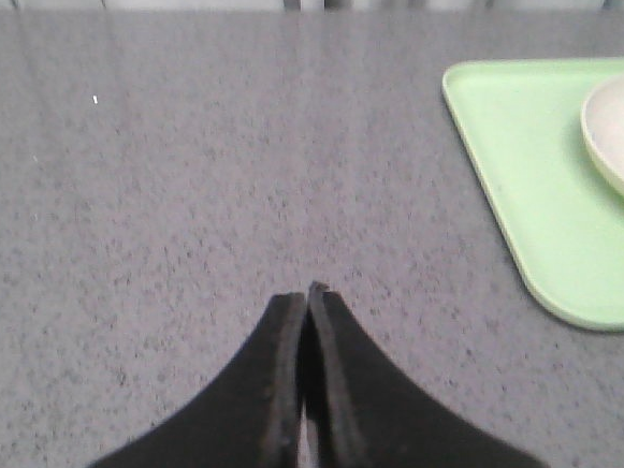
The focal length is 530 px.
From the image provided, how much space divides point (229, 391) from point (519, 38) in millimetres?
556

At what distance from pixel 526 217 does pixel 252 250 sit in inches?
7.13

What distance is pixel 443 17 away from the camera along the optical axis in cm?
56.7

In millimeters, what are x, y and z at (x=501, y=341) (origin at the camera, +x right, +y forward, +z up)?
(100, 285, -57)

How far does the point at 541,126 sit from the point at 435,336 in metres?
0.228

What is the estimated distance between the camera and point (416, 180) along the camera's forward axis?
0.379m

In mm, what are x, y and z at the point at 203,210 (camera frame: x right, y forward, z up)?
(-73, 354, 16)

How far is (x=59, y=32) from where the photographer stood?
532 millimetres

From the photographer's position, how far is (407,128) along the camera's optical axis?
0.425 meters

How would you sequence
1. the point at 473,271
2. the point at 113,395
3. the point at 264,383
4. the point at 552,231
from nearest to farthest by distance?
the point at 264,383, the point at 113,395, the point at 473,271, the point at 552,231

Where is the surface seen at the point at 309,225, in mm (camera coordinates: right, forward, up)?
(-1, 345, 5)

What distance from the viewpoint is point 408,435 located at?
0.066 meters

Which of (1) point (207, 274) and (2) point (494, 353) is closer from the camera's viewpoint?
(2) point (494, 353)

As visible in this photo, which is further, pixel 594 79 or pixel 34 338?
pixel 594 79

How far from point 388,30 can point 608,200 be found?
29.1cm

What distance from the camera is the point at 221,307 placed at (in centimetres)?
29.8

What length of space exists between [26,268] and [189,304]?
0.345 feet

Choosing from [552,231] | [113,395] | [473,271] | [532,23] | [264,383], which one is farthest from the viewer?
[532,23]

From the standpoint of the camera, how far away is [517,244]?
1.040 feet

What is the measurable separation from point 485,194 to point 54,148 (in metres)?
0.321

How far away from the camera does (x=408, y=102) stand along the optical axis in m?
0.451

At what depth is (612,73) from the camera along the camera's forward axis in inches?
18.76

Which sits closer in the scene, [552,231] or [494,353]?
[494,353]
